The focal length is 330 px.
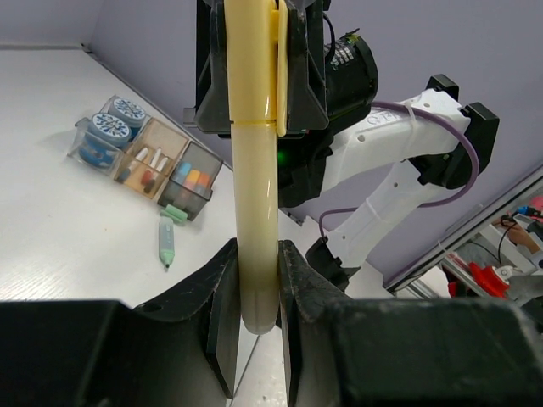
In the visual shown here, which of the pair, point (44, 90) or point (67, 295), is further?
point (44, 90)

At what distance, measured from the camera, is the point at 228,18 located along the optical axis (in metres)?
0.090

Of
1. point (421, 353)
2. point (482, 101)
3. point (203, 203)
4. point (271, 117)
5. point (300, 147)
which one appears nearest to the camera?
point (421, 353)

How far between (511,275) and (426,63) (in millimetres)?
1078

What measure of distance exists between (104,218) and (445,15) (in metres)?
0.723

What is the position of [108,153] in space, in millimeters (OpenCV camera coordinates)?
(-276, -92, 550)

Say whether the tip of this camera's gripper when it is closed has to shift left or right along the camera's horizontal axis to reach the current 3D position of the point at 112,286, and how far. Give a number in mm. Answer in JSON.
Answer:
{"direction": "left", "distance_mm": 209}

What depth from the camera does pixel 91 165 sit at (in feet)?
1.846

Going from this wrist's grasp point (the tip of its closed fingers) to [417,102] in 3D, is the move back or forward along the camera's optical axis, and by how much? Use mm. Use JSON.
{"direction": "forward", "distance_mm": 220}

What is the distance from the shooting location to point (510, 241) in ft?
2.491

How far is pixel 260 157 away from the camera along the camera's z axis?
101 millimetres

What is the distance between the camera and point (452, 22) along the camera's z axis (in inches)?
25.22

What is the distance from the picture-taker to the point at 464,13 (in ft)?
2.067

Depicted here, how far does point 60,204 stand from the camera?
1.560 feet

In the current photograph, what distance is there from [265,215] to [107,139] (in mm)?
517

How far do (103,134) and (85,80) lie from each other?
0.288 meters

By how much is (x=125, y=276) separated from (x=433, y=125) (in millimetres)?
434

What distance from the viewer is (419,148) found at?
1.209 ft

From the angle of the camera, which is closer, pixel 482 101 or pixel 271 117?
pixel 271 117

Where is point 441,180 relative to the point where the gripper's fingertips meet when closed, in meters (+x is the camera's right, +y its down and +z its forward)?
(0.221, -0.052, 0.275)

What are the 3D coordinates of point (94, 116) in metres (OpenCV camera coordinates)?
(-0.294, -0.150, 0.539)

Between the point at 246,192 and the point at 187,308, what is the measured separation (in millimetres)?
43

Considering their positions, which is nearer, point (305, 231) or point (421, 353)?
point (421, 353)

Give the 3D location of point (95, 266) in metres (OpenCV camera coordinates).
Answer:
(-0.240, 0.078, 0.443)

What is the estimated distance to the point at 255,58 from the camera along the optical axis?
0.095 m

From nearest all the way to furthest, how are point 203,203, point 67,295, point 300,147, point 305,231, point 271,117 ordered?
point 271,117 < point 300,147 < point 67,295 < point 203,203 < point 305,231

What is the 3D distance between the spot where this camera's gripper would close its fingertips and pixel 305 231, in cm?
69.7
